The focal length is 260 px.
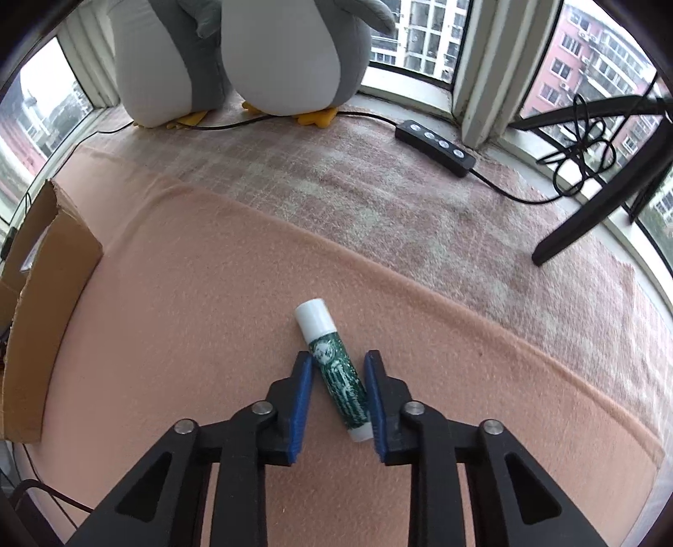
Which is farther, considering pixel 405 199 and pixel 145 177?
pixel 145 177

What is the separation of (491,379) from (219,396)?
15.0 centimetres

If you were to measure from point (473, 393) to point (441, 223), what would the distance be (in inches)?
4.15

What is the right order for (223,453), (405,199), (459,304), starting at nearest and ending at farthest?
(223,453) < (459,304) < (405,199)

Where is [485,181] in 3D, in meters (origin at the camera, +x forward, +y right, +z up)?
(0.165, 0.114, 0.086)

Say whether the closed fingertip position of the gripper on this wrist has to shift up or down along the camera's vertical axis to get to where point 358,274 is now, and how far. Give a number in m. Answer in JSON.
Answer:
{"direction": "up", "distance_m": 0.046}

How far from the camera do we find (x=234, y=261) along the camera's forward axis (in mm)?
148

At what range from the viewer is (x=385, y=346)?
13.0cm

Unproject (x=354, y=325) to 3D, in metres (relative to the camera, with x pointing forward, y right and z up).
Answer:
(0.134, 0.009, -0.017)

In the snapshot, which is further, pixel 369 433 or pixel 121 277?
pixel 121 277

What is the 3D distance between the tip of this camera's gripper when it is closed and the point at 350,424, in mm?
32

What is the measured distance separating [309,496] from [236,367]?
3.18 inches

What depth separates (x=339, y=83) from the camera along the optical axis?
152mm

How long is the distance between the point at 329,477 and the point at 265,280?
0.371ft

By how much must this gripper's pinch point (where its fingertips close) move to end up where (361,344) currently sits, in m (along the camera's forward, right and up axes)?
(0.002, 0.011, 0.010)

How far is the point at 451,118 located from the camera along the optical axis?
0.613 ft

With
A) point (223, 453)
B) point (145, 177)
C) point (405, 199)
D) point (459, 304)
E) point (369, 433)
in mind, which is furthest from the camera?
point (145, 177)

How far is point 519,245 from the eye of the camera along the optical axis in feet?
0.490

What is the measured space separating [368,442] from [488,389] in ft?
0.235

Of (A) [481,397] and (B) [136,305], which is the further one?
(B) [136,305]

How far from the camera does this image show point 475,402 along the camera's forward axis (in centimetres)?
11.7

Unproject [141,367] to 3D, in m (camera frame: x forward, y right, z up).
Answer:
(0.127, -0.126, -0.048)

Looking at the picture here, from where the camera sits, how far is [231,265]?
0.485 ft

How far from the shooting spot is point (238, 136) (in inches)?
7.66

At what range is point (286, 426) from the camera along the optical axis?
0.073 metres

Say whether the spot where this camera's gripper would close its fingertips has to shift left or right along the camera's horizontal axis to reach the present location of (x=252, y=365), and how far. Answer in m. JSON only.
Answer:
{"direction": "left", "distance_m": 0.046}

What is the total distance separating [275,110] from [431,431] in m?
0.245
